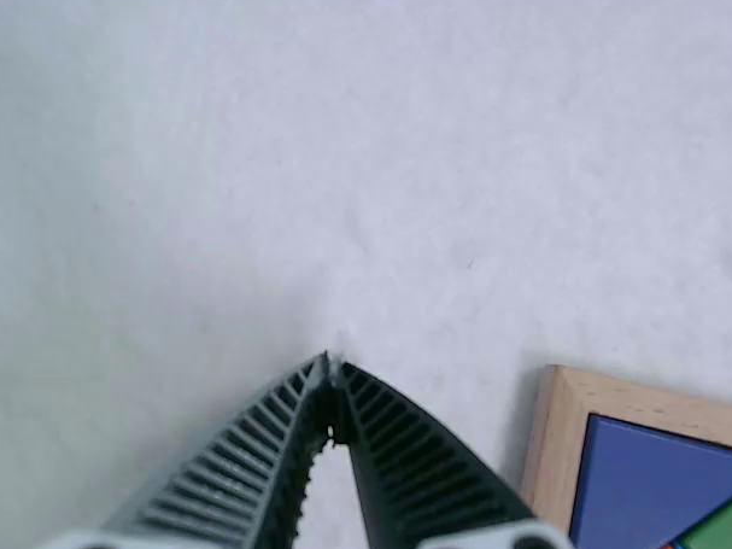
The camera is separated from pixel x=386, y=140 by 14 centimetres.
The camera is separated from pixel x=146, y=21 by 14 centimetres.
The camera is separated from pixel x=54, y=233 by 13 centimetres.
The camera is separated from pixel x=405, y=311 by 13 centimetres.
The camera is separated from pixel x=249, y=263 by 13 centimetres.
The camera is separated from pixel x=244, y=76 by 14 centimetres.
